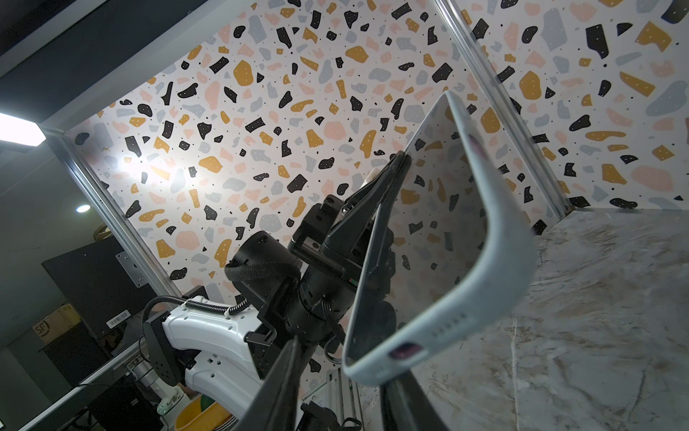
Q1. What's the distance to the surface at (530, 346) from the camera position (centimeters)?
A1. 41.4 cm

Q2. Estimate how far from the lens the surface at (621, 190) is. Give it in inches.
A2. 21.5 in

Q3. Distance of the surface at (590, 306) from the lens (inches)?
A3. 16.0 in

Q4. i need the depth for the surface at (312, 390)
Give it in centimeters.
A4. 68.8 cm

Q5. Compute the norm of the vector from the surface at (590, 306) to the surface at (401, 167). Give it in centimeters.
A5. 48.5 cm

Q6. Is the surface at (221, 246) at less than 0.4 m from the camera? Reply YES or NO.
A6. NO

